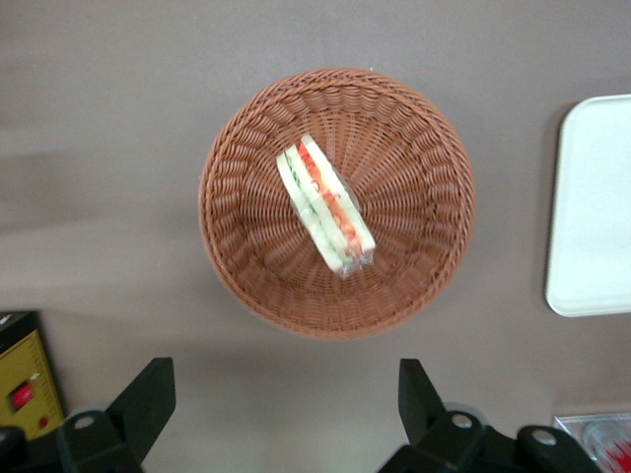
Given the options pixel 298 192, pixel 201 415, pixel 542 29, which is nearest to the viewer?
pixel 298 192

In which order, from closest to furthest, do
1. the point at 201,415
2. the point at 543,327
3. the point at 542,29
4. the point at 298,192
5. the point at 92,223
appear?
the point at 298,192 → the point at 542,29 → the point at 92,223 → the point at 543,327 → the point at 201,415

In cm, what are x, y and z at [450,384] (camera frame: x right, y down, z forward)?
(18.3, 19.9, 53.0)

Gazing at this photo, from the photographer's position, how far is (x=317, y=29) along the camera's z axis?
404 millimetres

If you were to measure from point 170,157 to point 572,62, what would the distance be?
1.506 ft

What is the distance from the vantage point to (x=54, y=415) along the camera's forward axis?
0.52m

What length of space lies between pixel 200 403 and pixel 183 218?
0.27 metres

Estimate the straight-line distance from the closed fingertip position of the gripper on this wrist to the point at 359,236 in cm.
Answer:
19.1

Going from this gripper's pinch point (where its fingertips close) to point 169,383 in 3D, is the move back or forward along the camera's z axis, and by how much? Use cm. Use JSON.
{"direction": "back", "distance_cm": 1.8}

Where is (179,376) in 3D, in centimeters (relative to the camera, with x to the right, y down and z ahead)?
(-19.1, 18.7, 52.5)

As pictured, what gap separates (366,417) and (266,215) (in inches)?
12.80

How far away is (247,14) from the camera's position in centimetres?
40.0

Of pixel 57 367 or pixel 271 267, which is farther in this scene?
pixel 57 367

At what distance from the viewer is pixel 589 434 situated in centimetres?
54.0

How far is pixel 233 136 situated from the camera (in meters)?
0.38

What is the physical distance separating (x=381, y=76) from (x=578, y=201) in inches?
11.41

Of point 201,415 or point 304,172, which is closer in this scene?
point 304,172

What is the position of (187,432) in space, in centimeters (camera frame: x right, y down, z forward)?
(-18.9, 27.6, 55.1)

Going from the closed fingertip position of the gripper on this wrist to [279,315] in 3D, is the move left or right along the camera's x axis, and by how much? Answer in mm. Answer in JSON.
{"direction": "left", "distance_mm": 33}

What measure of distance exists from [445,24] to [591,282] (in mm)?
364

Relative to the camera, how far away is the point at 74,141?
436 mm

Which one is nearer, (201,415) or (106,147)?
(106,147)

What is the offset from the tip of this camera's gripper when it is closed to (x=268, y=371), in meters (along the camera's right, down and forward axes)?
(-0.056, 0.125, 0.359)

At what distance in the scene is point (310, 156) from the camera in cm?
38.8

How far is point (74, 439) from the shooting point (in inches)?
3.81

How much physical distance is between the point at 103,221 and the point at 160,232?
0.07 metres

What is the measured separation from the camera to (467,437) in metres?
0.10
